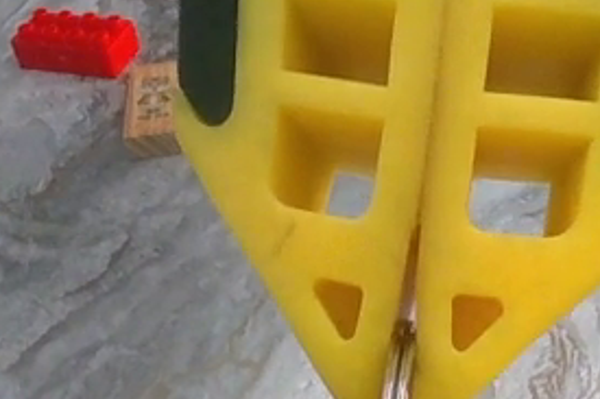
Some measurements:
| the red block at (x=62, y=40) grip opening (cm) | 3 |
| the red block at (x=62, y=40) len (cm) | 7 |
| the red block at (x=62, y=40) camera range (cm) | 47 |
